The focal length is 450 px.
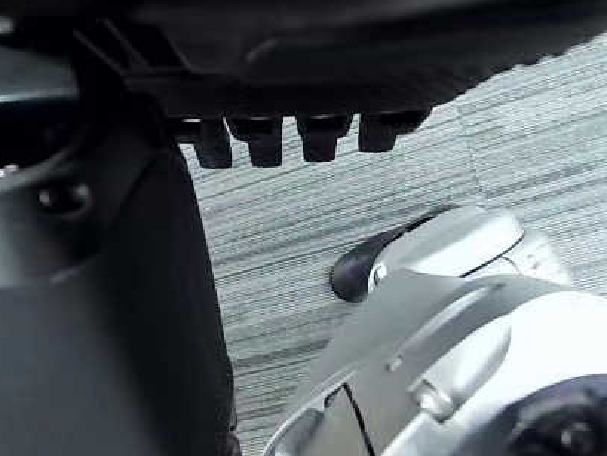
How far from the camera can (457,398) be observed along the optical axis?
95 mm

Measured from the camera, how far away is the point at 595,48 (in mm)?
574

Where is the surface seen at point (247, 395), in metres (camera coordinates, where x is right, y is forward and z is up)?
(-0.079, 0.613, -0.230)

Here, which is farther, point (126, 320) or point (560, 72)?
point (560, 72)

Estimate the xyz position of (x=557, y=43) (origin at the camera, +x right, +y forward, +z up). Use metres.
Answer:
(0.031, 0.058, 0.023)

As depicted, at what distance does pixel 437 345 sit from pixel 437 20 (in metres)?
0.08

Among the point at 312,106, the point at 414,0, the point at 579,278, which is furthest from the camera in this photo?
the point at 579,278

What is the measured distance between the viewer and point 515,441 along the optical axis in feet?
0.27

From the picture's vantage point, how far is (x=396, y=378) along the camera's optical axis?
0.369ft

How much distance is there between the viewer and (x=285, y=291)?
0.61 meters

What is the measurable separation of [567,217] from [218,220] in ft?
1.46

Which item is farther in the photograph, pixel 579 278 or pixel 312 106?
pixel 579 278

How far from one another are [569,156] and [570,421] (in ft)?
1.89

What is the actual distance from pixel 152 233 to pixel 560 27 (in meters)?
0.06

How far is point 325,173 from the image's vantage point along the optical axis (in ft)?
2.00

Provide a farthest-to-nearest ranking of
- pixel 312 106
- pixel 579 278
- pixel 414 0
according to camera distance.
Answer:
pixel 579 278
pixel 312 106
pixel 414 0

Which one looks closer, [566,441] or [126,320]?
[126,320]

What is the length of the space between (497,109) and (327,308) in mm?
335

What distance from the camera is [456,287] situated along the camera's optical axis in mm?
144

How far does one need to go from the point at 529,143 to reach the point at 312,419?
1.808ft

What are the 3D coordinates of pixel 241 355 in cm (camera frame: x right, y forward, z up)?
(-8.7, 61.7, -17.7)

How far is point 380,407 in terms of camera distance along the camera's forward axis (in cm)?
10.6

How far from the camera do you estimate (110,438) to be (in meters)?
0.06
